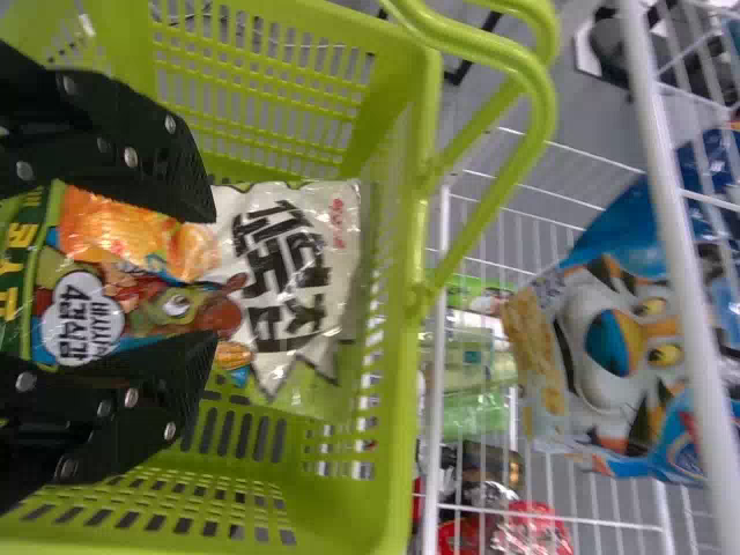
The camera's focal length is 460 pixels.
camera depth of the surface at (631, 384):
34.9 cm.
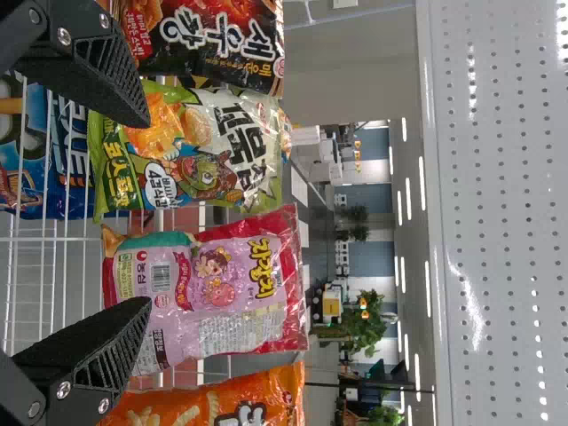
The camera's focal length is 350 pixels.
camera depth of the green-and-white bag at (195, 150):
38.5 cm.
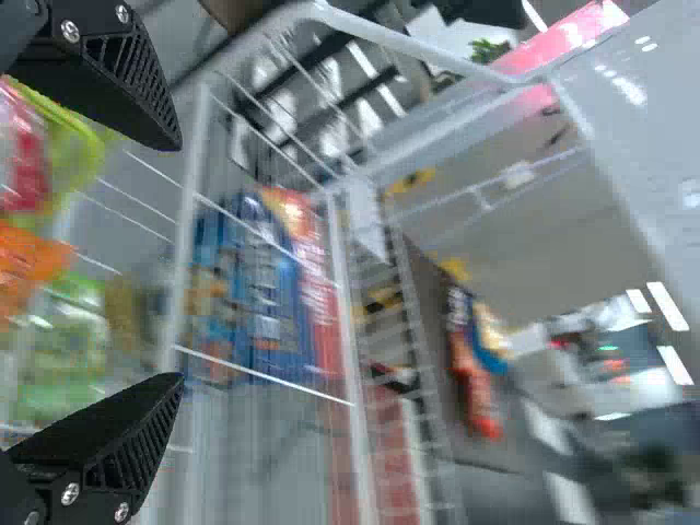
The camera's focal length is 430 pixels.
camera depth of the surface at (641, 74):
47.2 cm.
